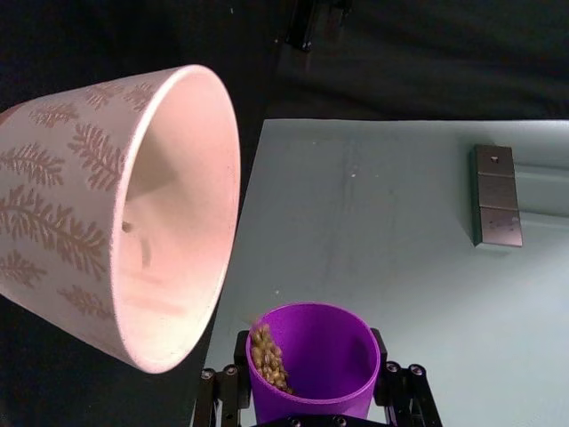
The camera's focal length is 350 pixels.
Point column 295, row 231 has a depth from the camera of 0.841m.
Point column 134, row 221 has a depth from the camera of 0.215m.
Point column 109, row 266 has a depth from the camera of 0.099m.
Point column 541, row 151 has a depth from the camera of 0.884m.
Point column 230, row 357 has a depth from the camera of 0.738m.
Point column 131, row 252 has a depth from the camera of 0.208m.
